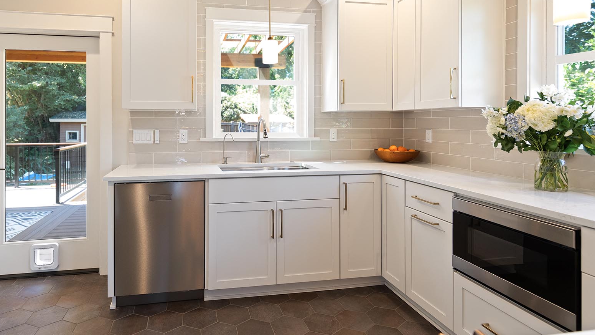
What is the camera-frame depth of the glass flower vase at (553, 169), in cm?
182.9
